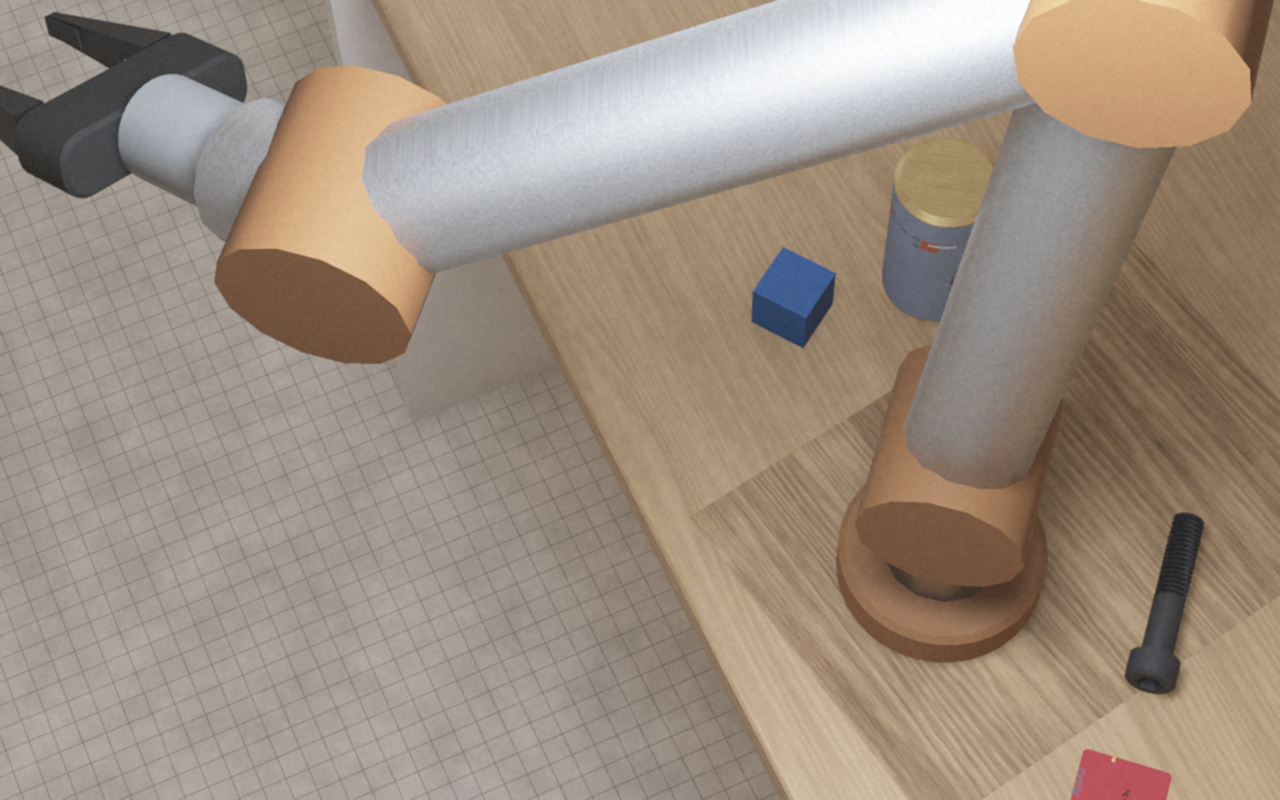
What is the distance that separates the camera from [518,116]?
1153 millimetres

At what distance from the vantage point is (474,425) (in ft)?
8.443

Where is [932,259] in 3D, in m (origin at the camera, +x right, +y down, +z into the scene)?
(0.183, -0.088, 1.619)

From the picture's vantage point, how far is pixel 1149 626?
5.119 feet

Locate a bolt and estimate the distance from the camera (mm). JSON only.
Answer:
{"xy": [1166, 610], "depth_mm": 1560}

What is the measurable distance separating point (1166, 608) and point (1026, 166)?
483 millimetres

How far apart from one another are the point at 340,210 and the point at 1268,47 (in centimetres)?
85.4

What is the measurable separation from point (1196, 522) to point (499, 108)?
0.626 m

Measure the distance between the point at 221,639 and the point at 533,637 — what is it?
0.298 meters

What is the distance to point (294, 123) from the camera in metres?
1.209

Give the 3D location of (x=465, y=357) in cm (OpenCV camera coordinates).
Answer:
(-16.9, -4.1, 251.2)

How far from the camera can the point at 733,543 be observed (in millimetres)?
1614

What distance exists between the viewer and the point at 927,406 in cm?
138.7

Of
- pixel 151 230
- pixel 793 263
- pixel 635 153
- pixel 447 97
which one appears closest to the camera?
pixel 635 153

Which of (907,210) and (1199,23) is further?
(907,210)

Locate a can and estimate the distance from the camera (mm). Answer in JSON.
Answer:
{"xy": [932, 222], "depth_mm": 1585}

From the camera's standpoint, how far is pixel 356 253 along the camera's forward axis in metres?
1.170

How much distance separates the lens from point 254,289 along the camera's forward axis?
1206 millimetres

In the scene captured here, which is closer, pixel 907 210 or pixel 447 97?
pixel 907 210
